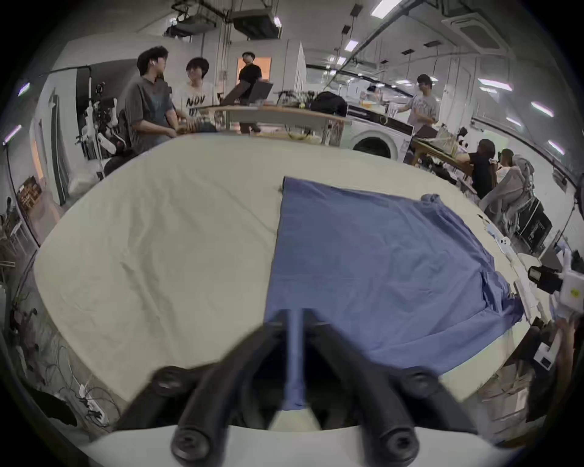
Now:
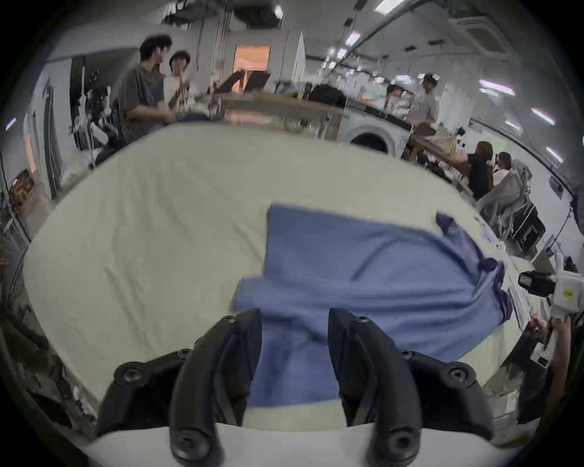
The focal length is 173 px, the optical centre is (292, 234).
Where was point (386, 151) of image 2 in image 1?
[389, 156]
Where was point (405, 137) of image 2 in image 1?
[407, 140]
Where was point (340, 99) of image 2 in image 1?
[341, 106]
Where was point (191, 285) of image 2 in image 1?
[206, 277]
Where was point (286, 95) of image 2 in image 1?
[289, 105]
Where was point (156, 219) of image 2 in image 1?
[170, 219]
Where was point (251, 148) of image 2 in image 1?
[258, 155]
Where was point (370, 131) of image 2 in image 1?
[372, 136]
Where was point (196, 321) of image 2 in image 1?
[211, 309]
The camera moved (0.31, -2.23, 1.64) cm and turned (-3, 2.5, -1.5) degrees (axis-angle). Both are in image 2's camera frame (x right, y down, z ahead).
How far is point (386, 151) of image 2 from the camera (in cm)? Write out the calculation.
Same point in image 1: (389, 156)
Lens distortion: too large to triangulate
Depth ≈ 118.2 cm
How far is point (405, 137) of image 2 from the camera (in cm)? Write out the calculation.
Same point in image 1: (407, 140)
Lens distortion: too large to triangulate
Depth ≈ 105.2 cm
